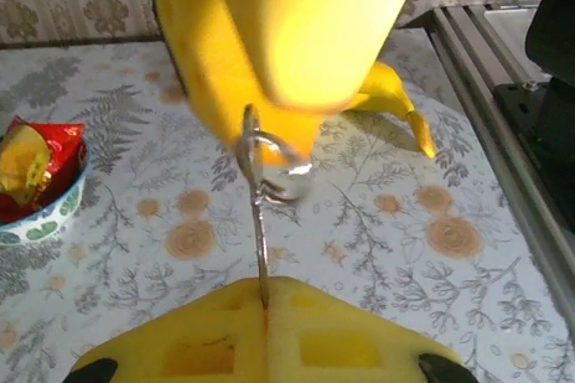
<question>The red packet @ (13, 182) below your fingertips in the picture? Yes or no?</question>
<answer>no</answer>
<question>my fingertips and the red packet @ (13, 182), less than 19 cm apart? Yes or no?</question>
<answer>no</answer>
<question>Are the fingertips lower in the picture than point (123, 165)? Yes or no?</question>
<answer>yes</answer>
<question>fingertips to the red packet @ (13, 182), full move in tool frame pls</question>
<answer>20.1 cm left, 13.7 cm down, 25.8 cm forward</answer>
